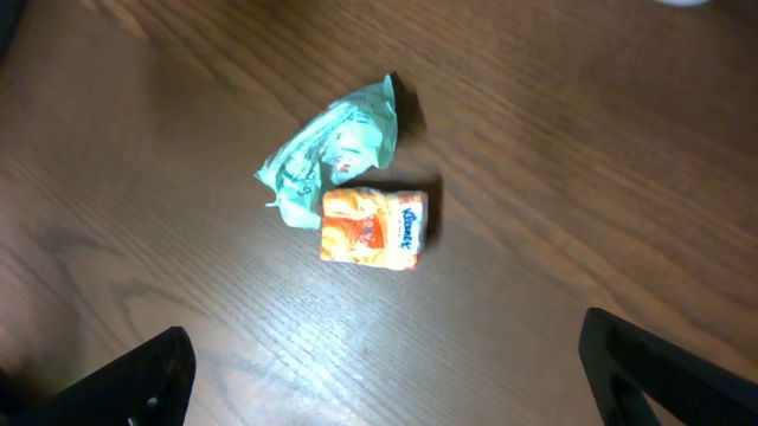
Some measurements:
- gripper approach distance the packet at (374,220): 0.167 m
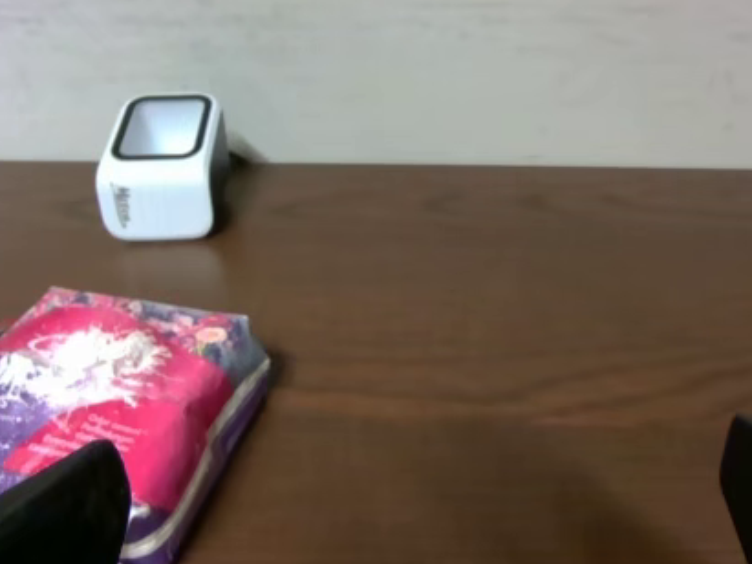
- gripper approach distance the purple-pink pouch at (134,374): 0.145 m
